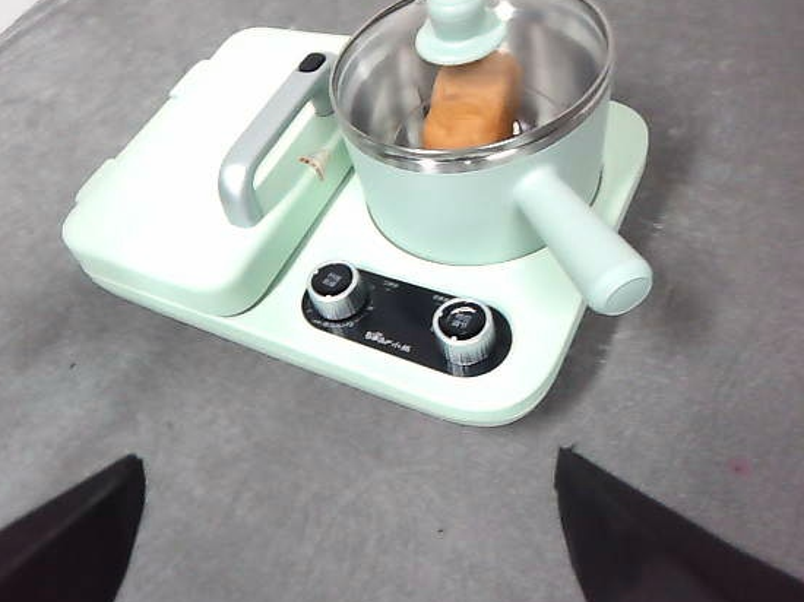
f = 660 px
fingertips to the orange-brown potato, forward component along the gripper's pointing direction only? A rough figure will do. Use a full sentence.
Measured along the approach axis, the fingertips are short of the orange-brown potato by 28 centimetres.
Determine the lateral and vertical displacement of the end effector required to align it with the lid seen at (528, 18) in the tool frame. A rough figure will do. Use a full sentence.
To line the gripper up with the lid seen at (528, 18) in its own frame, it should move 11 centimetres right and 10 centimetres up.
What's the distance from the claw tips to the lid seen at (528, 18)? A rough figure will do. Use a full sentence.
From the end effector fingertips to the lid seen at (528, 18) it is 36 centimetres.
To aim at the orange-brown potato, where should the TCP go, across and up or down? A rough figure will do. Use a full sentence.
Relative to where the gripper currently aims, the orange-brown potato lies 7 centimetres right and 5 centimetres up.
